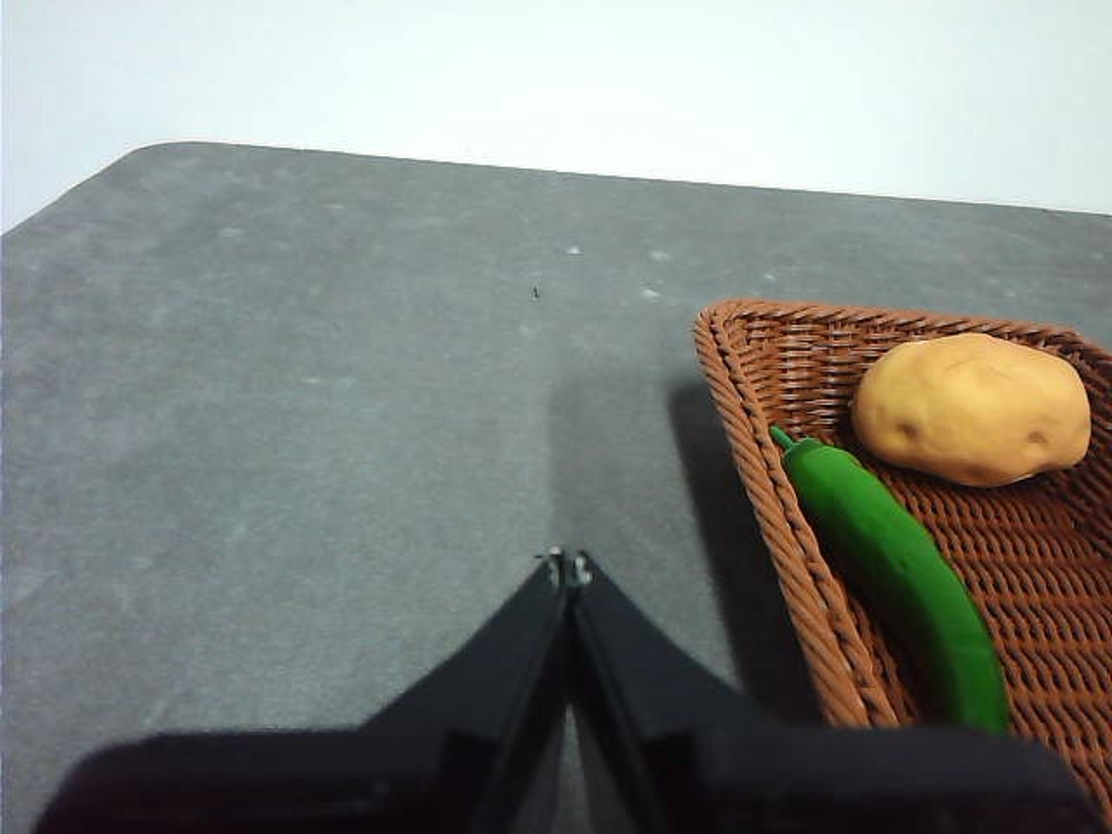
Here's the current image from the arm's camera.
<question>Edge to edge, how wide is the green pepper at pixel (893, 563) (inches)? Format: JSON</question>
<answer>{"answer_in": 1.1}</answer>
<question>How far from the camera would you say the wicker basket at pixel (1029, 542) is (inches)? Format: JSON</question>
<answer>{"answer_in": 12.5}</answer>
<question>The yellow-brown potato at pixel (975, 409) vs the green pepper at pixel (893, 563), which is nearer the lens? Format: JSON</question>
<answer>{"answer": "green pepper"}</answer>
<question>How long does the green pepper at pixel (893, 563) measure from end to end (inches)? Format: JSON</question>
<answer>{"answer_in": 4.7}</answer>
